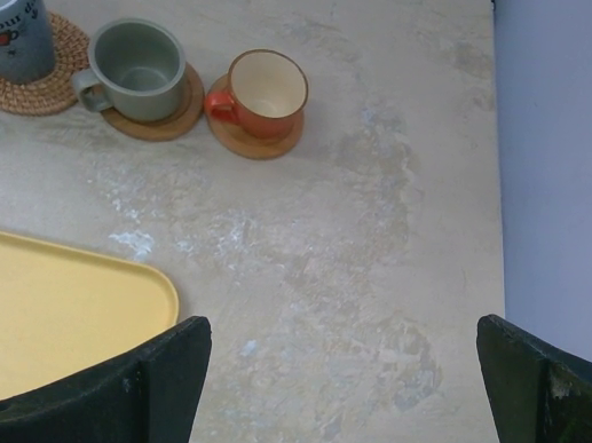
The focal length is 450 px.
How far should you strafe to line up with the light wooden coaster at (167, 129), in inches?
Estimate: 6.0 inches left.

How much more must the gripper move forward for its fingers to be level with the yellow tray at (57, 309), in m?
Approx. 0.108 meters.

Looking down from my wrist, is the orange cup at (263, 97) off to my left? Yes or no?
yes

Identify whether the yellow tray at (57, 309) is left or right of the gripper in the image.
Hmm, left.

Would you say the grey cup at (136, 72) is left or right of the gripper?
Left for the grey cup at (136, 72).

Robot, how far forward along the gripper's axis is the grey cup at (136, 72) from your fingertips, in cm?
Close to 28.8 centimeters.

